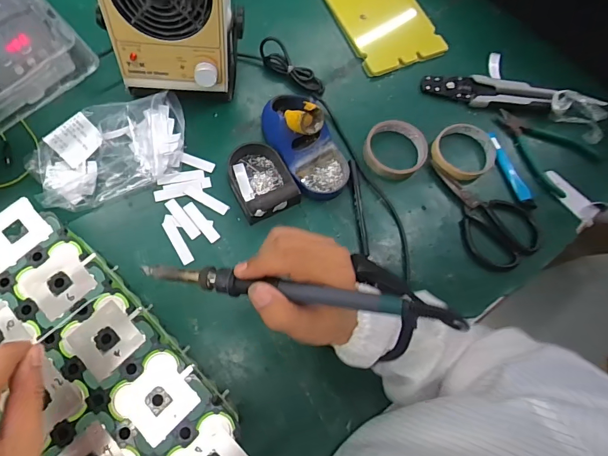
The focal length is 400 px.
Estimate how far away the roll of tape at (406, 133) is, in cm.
57.0
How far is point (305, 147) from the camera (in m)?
0.50
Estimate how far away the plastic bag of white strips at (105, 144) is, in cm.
54.6
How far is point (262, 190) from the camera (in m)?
0.53
